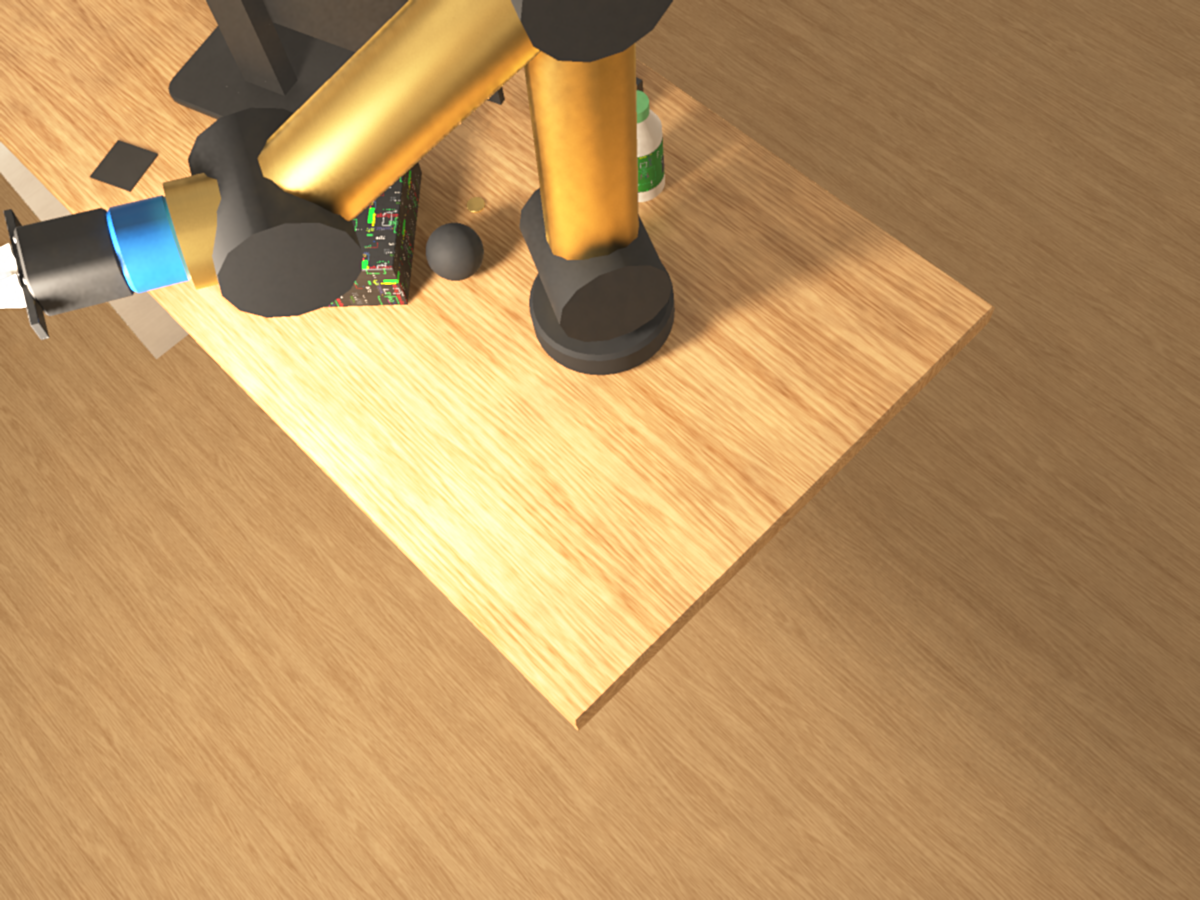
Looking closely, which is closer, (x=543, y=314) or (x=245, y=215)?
(x=245, y=215)

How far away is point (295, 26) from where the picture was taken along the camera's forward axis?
1217mm

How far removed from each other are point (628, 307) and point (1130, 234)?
1.349 m

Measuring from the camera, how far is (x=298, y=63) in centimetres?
131.5

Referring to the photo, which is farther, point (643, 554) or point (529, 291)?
point (529, 291)

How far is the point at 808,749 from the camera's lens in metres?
1.693

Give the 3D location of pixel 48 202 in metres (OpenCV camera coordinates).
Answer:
(-0.806, -0.362, 1.722)

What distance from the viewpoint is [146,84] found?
52.55 inches

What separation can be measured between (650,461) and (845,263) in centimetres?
28.2

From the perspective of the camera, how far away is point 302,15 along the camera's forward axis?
119.3cm

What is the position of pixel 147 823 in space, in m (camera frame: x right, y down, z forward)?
(-0.664, 0.548, 1.729)

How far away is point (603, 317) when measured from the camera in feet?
3.414

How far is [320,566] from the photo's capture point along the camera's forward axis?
6.188 feet

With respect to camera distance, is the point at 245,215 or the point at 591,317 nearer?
the point at 245,215

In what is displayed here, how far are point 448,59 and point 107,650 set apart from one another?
55.21 inches

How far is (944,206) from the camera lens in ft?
6.847

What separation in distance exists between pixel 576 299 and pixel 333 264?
0.733 ft
